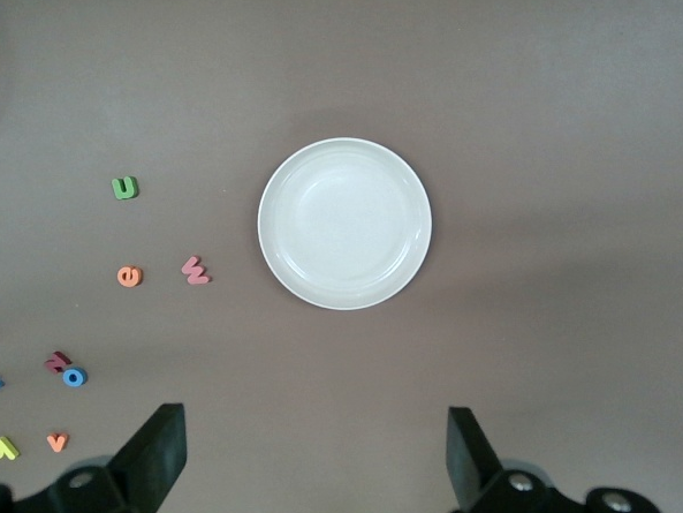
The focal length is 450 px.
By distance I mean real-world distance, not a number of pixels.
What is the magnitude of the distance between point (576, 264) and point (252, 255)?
1.300ft

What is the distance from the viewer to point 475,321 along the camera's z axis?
0.557 m

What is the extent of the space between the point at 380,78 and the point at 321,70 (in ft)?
0.218

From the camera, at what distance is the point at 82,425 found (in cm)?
60.1

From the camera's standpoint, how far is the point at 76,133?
1.692 feet

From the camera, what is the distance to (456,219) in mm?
530

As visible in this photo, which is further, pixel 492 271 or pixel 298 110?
pixel 492 271

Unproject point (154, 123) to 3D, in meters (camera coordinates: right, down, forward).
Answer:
(-0.214, -0.152, 0.512)

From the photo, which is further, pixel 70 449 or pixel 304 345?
pixel 70 449

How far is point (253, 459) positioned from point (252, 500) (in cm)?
6.7

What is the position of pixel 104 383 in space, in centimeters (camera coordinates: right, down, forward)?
(-31.1, 16.6, 58.6)

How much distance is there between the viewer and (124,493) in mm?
114

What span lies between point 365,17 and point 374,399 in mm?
460

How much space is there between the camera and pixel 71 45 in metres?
0.495

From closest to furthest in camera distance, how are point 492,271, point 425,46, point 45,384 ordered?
point 425,46 < point 492,271 < point 45,384

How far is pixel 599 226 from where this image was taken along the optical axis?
20.82 inches

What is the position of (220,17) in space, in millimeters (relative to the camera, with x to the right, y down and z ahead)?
(-132, -261, 486)

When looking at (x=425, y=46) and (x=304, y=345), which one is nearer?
(x=425, y=46)

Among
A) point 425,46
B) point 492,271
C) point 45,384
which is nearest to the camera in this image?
point 425,46

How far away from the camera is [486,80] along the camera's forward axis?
0.495 meters

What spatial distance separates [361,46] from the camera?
490mm

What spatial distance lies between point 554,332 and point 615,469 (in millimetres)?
226

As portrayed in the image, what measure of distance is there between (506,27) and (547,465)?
1.836 ft
